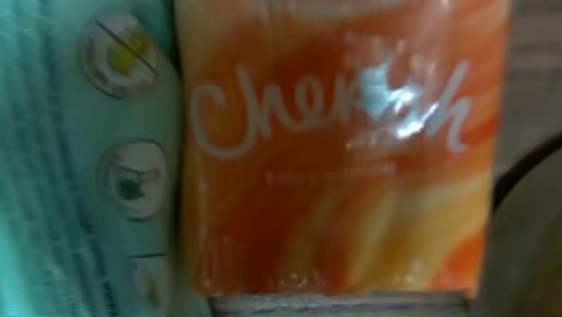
From this vantage point, how far off is the point at (0, 128) (millimeters)? No need to be exact. Say it as you would aloud.
=> ninety-three millimetres
Let me know the depth of the point at (475, 59). Use millimeters. No need to be exact. Say it as you would aloud.
=> ninety millimetres
Estimate the camera's range to the point at (247, 262). Use millimeters. No need to be exact. Say it as you would aloud.
=> ninety-four millimetres
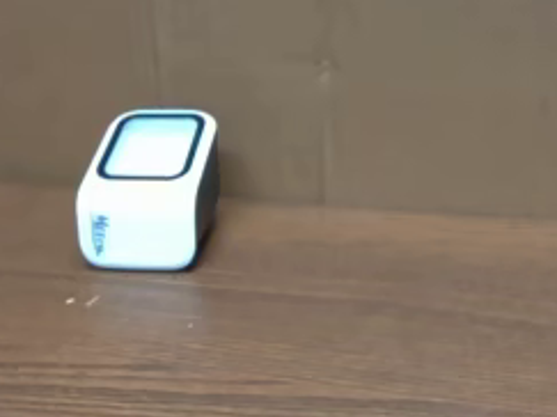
From this vantage point, how far off is the point at (276, 198) (millimeters)? No need to be exact. Say it as you would aloud.
=> six hundred seventy-four millimetres
Let me know the depth of the point at (544, 58). Use millimeters. No need to be exact. Say it as you would aloud.
=> five hundred fifty-five millimetres
Estimate the camera's range to the point at (468, 140). Use millimeters. No need to be exact. Say it as you would aloud.
=> five hundred ninety-seven millimetres
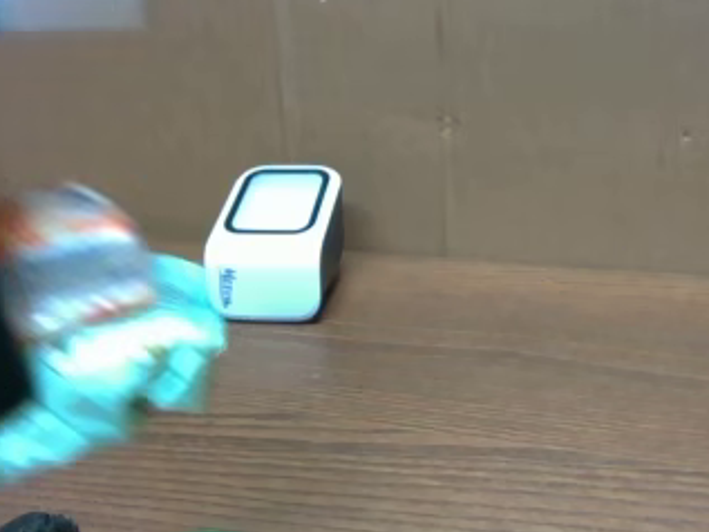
From this vantage point, how far off is the point at (584, 305) (millimeters)? No need to be exact. Say it as you would aloud.
=> five hundred forty-seven millimetres
Let me know the depth of the point at (681, 200). Use millimeters. No need to be exact. Say it as you would aloud.
=> five hundred fifty-nine millimetres
Estimate the camera's range to the point at (3, 401). Use millimeters. No need to be exact. Say it as you would aloud.
=> one hundred sixty-four millimetres
